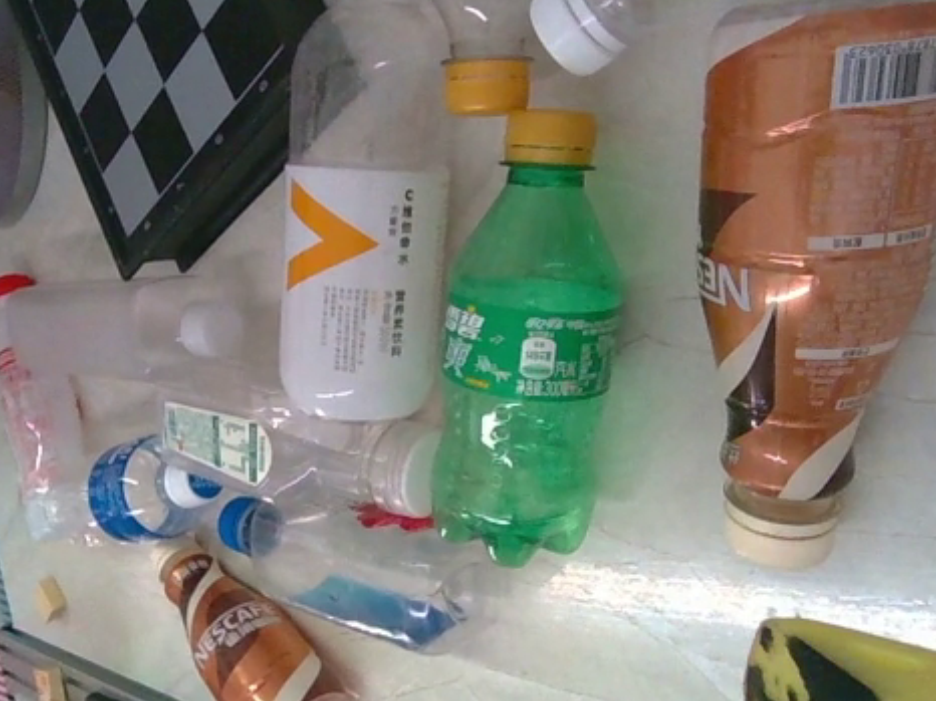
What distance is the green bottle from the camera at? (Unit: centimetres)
26.3 cm
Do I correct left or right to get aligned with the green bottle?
Right
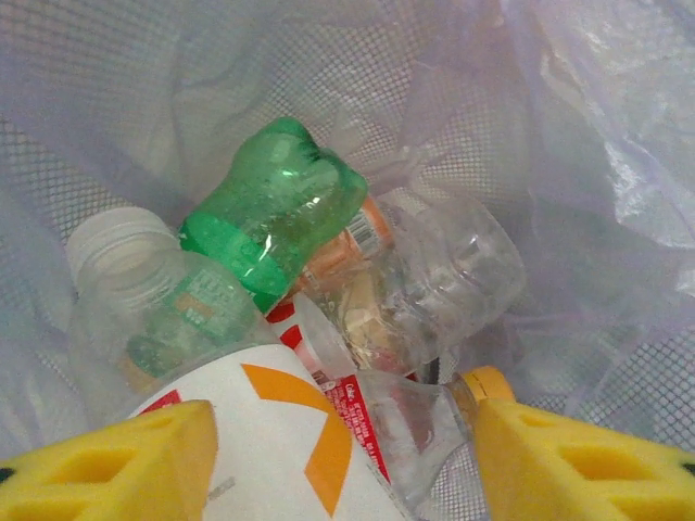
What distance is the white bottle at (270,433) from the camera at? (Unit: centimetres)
10.9 cm
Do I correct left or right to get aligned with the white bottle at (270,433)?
Left
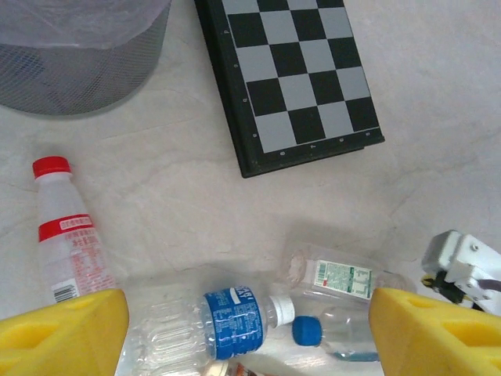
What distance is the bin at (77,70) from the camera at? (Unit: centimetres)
22.2 cm
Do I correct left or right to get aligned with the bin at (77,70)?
Left
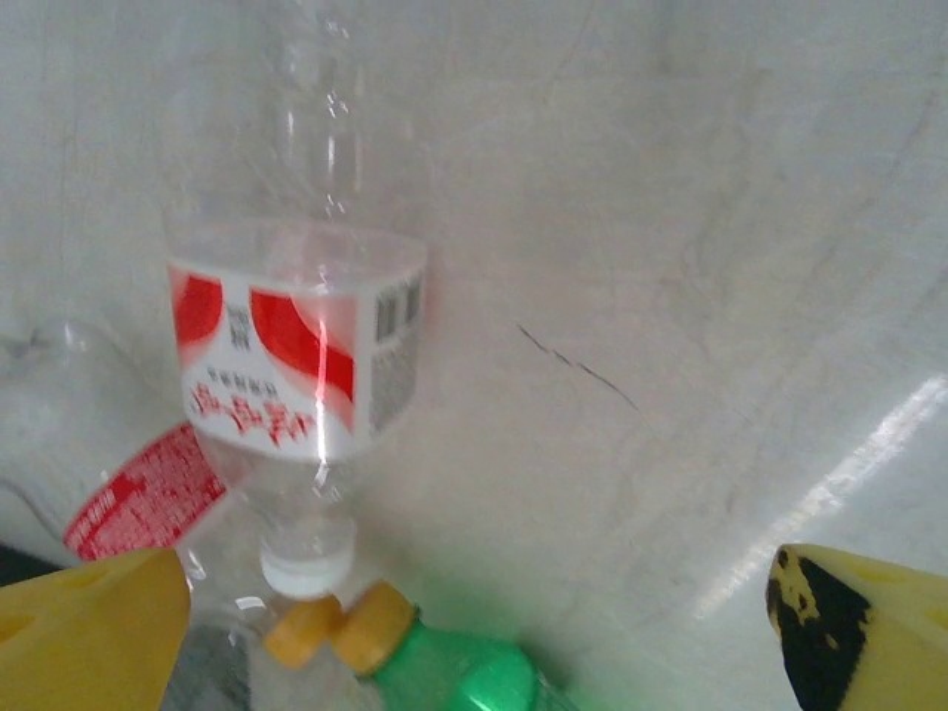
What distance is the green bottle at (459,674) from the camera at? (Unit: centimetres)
20.4 cm
